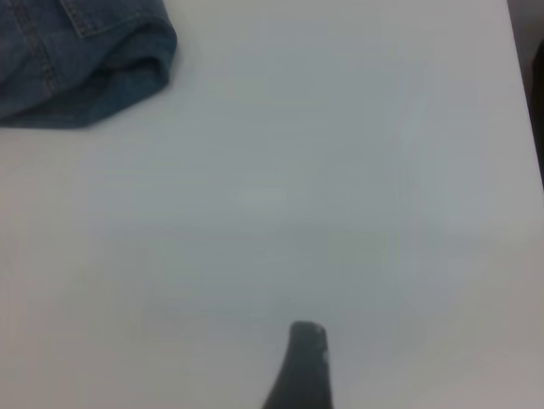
depth of the point at (141,263)	18.7 inches
distant one of the point at (224,292), the point at (112,84)	The point at (112,84)
nearer to lens (the point at (114,86) / the point at (101,311))	The point at (101,311)
